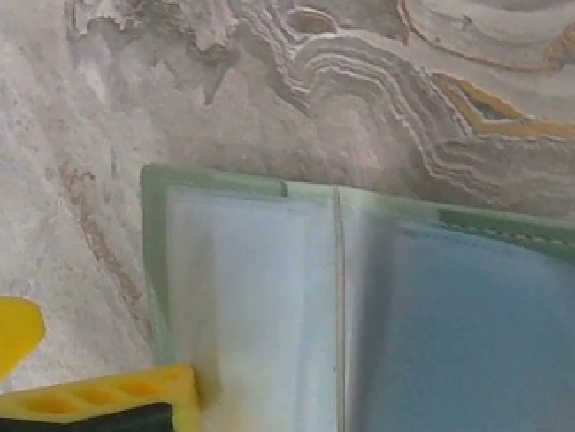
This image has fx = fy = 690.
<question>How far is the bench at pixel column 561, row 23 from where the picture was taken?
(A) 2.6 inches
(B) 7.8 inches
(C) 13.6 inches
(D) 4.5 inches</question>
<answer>(D)</answer>
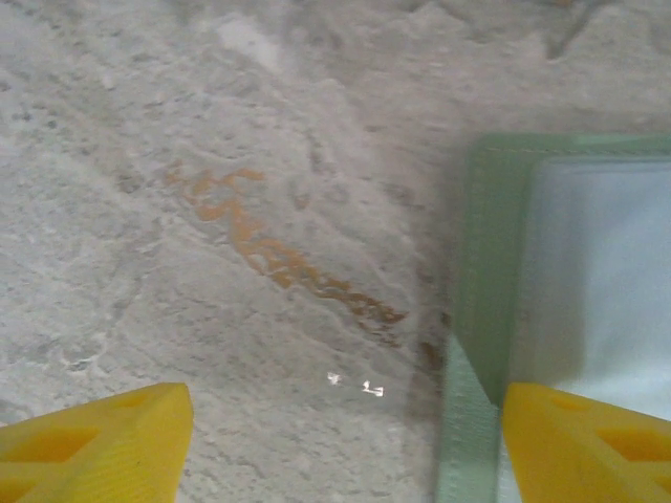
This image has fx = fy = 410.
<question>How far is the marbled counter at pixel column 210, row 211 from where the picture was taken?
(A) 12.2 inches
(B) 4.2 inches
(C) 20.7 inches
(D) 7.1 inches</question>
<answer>(B)</answer>
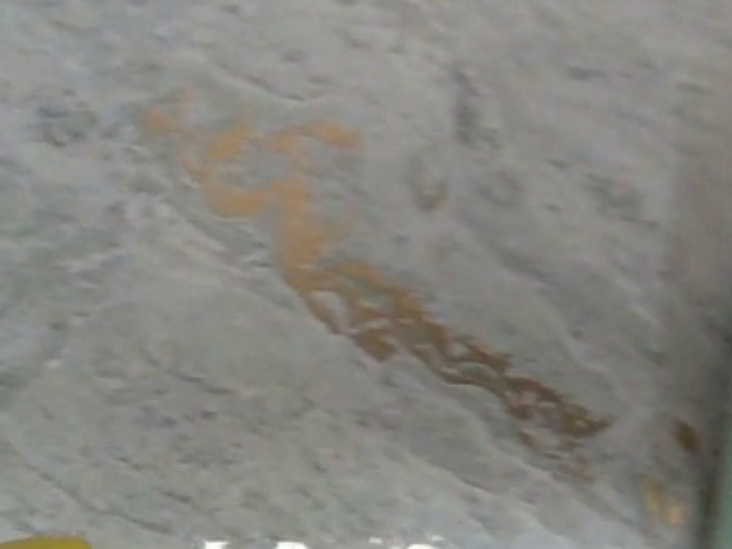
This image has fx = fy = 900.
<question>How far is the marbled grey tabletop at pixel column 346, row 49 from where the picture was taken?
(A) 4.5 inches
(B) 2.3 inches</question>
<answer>(A)</answer>
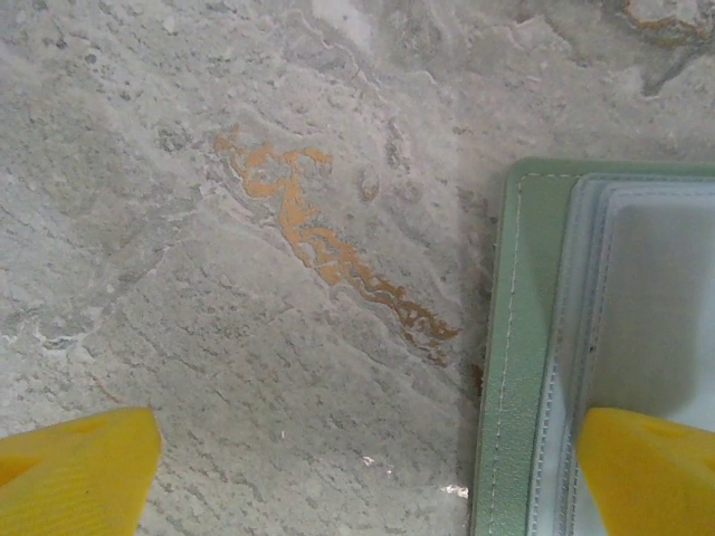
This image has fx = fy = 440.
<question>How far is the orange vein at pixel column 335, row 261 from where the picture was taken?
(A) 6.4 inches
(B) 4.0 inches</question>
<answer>(B)</answer>
